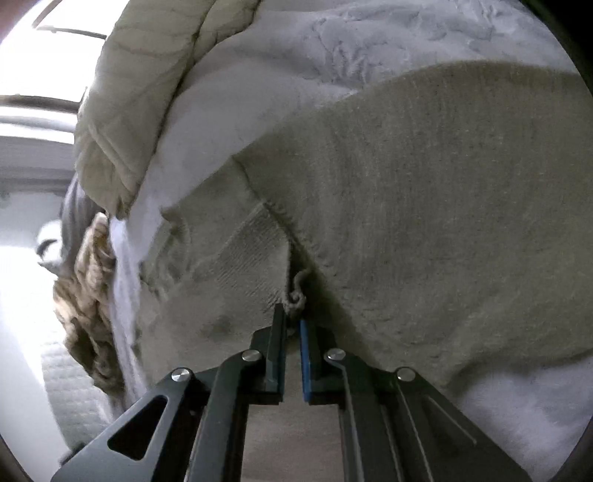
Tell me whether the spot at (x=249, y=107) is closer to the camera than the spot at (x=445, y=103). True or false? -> False.
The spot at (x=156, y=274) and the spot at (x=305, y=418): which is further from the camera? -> That would be the spot at (x=156, y=274).
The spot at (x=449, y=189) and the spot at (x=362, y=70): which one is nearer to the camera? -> The spot at (x=449, y=189) is the nearer one.
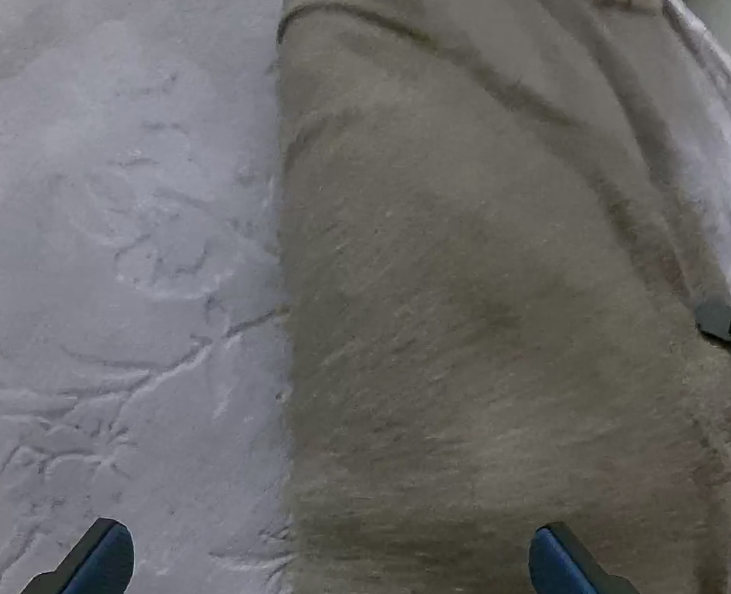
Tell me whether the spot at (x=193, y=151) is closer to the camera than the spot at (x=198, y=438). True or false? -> False.
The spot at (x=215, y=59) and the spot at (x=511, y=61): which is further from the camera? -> That would be the spot at (x=511, y=61).
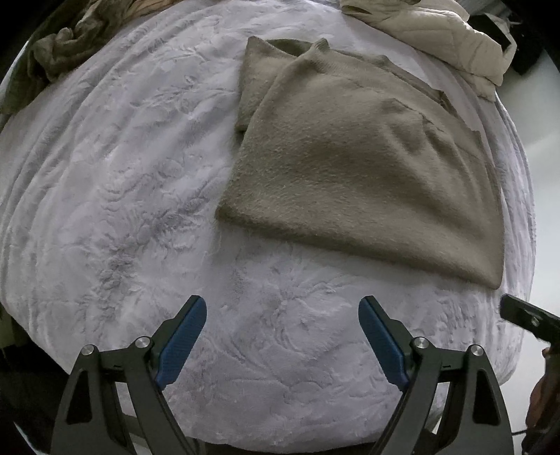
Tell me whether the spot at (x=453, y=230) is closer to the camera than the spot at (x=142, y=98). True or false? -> False.
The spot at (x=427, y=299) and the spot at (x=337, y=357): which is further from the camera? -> That would be the spot at (x=427, y=299).
